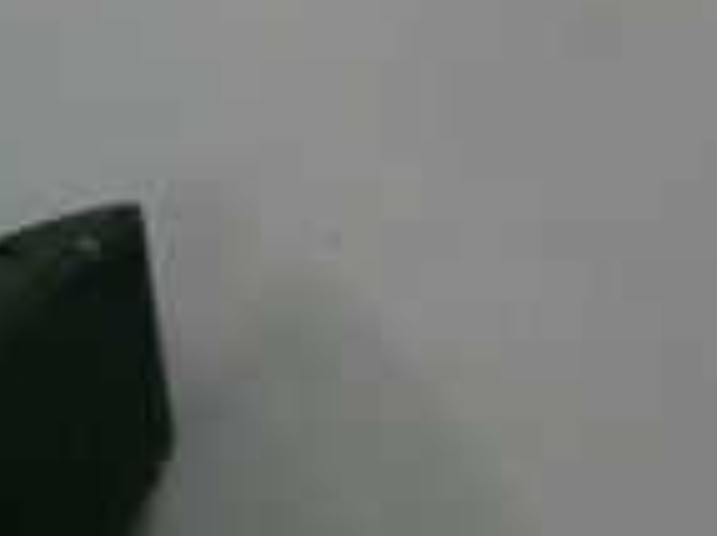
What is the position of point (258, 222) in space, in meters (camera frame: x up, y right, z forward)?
(0.005, -0.009, 0.110)

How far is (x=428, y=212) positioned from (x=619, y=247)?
1.9 centimetres

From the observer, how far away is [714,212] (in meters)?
0.101

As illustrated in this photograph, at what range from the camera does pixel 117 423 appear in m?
0.086

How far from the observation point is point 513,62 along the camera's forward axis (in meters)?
0.111

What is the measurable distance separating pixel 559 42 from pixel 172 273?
0.044m

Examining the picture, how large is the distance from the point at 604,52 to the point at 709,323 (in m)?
0.031

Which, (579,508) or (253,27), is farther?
(253,27)

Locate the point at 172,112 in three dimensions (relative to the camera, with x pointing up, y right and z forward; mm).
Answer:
(16, -18, 117)

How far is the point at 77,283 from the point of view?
0.080m

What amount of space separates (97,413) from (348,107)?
1.72 inches

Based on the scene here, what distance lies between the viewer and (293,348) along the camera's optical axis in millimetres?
105

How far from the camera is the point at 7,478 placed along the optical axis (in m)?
0.074

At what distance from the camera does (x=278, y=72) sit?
116mm

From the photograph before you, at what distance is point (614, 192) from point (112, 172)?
49 millimetres

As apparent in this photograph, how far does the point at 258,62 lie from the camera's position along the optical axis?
0.117 m

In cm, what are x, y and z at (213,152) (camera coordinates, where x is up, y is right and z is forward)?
(1.2, -1.4, 11.4)

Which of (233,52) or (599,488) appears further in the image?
(233,52)

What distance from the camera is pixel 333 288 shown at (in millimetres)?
106

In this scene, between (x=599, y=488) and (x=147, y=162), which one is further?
(x=147, y=162)
